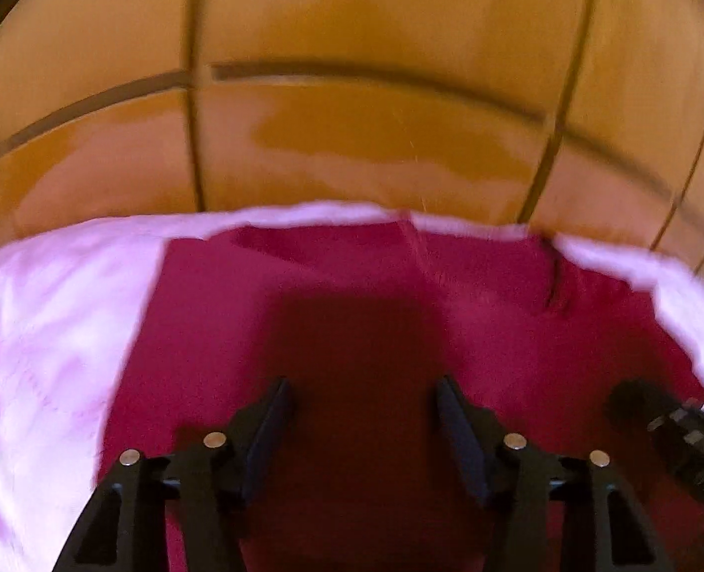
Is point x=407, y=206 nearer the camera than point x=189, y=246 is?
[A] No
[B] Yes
[A]
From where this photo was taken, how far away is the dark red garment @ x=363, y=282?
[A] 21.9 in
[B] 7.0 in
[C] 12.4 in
[B]
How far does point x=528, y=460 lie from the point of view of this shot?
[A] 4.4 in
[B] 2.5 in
[B]
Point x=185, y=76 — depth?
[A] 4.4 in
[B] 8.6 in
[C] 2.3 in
[B]
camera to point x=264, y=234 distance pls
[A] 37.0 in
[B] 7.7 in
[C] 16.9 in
[B]
